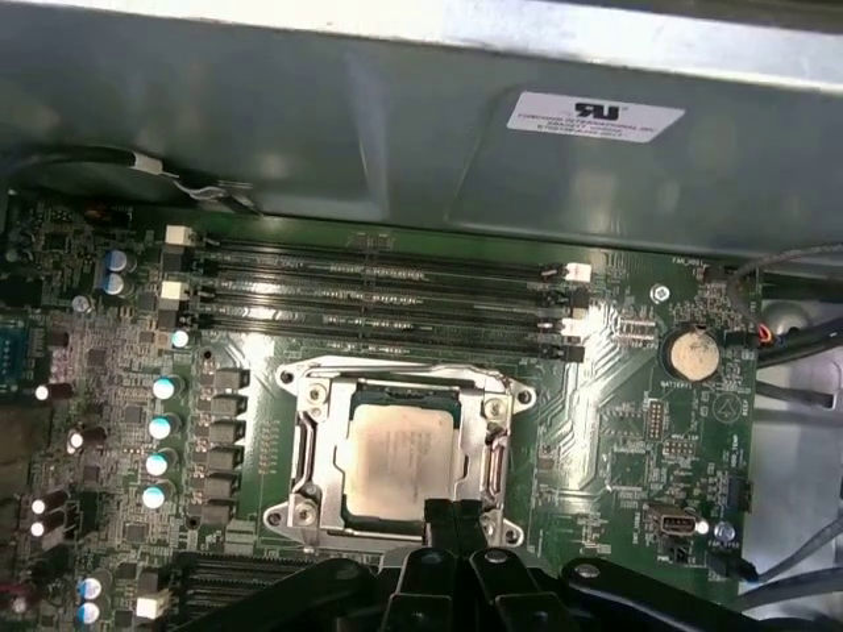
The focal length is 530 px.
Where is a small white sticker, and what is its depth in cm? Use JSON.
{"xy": [540, 112], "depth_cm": 9.9}
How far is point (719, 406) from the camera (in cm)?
21.3
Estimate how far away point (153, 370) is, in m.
0.20
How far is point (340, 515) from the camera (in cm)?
20.0
